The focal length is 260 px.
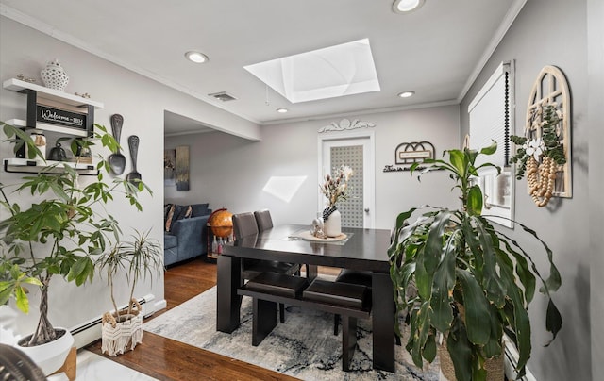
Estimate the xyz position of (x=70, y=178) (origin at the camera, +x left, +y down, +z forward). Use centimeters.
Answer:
(173, -9, 197)

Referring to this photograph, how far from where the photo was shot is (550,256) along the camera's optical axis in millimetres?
1123

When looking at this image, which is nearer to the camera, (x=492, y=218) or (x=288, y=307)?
(x=492, y=218)

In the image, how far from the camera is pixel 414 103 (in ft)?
12.1

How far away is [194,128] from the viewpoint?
5.20 meters

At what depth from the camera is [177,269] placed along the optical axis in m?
4.07

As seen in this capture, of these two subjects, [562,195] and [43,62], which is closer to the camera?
[562,195]

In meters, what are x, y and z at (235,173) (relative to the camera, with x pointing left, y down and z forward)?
(1.26, -0.31, 5.02)

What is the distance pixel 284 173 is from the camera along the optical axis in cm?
460

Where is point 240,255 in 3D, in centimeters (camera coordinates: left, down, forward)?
(51, 53, 217)

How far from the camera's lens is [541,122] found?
135cm

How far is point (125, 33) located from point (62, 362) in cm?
228

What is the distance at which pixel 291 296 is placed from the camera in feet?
6.58

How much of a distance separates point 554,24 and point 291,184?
11.8 ft

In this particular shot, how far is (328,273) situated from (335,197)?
164 centimetres

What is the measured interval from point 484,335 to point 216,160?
4911mm

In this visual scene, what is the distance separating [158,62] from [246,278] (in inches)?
84.6

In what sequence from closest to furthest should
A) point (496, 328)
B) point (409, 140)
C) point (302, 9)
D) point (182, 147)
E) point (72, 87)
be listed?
1. point (496, 328)
2. point (302, 9)
3. point (72, 87)
4. point (409, 140)
5. point (182, 147)

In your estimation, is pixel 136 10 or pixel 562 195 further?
pixel 136 10

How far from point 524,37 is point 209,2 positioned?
77.6 inches

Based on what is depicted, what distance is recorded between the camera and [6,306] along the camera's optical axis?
66.4 inches

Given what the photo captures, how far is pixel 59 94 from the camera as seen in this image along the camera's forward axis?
186cm

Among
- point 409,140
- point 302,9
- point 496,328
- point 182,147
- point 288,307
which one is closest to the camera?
point 496,328
